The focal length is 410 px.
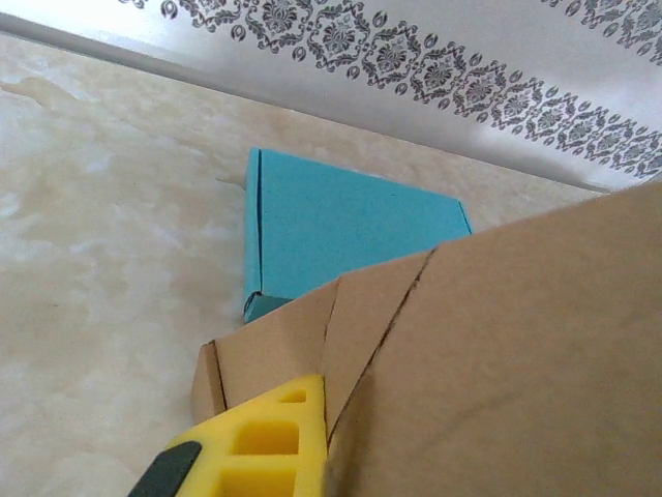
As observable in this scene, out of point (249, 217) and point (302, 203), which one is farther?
point (302, 203)

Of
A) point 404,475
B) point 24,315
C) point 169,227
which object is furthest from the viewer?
point 169,227

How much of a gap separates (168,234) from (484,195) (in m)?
0.355

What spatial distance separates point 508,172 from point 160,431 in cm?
49.6

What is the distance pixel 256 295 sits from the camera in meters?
0.241

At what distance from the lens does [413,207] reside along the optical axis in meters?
0.344

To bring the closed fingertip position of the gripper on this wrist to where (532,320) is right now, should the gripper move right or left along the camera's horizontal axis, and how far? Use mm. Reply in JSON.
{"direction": "right", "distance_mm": 27}

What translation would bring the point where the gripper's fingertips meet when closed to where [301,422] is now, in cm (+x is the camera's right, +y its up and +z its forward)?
(-0.5, 0.5, -2.4)

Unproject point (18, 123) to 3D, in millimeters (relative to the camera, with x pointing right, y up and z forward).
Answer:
(-206, 86, 270)

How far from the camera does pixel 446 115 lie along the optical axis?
0.478 m

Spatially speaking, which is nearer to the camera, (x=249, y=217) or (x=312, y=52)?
(x=249, y=217)

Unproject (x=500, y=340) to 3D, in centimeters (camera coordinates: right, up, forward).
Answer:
(2.4, -1.2, 5.6)

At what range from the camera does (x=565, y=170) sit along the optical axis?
587 mm

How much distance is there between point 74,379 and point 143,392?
1.31 inches

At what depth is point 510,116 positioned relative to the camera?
0.494 meters

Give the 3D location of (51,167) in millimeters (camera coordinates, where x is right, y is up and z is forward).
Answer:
(-178, 55, 262)

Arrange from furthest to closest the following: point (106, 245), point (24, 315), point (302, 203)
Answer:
point (302, 203) > point (106, 245) > point (24, 315)

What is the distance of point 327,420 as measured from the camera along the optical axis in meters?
0.073

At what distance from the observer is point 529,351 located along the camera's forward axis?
0.172 feet

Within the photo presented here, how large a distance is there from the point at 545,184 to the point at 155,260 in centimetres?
51.8

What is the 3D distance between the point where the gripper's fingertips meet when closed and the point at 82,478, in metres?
0.156

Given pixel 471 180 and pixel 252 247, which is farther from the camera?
pixel 471 180

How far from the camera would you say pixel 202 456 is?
0.197ft

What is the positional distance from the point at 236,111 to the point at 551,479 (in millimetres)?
375

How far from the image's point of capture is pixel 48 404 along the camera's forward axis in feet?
0.628

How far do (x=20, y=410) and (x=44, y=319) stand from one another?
0.046m

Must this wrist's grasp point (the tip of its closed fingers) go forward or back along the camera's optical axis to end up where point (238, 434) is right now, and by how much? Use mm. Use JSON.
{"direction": "back", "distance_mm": 25}
